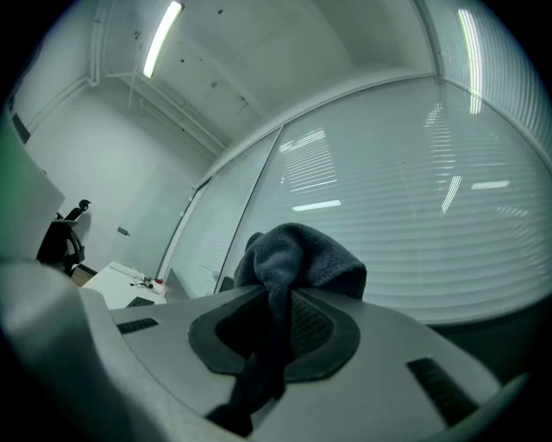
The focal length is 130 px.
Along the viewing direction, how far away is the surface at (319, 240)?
around 99 mm
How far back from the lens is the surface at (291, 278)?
around 94 mm
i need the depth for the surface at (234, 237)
around 585 mm
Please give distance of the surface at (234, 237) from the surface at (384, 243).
around 556 mm
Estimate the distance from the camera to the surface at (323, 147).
around 525 mm
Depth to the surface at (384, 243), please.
around 230 mm
